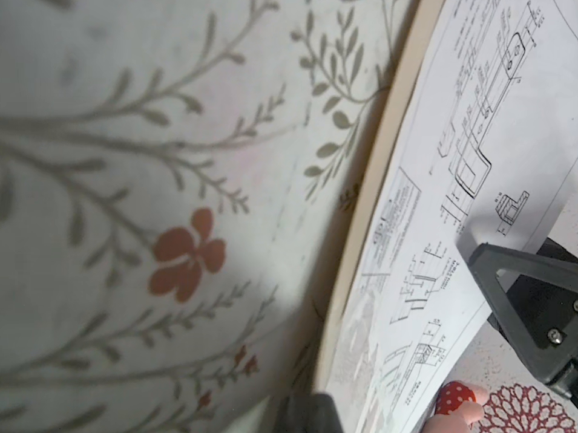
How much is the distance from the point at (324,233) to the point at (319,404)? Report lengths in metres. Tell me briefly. The estimated distance from the point at (319,404) to the point at (324,233) is 0.034 metres.
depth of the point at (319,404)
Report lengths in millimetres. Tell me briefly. The distance between the lens and the point at (319,404) is 87 millimetres.
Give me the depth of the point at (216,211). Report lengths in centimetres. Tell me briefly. The point at (216,211) is at a depth of 6.3 centimetres.
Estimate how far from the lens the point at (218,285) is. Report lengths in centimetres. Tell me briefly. The point at (218,285) has a depth from the camera of 7.0 centimetres.
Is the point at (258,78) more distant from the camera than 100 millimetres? no
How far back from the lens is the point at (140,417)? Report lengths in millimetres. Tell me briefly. Measured from the camera, the point at (140,417) is 66 millimetres away.
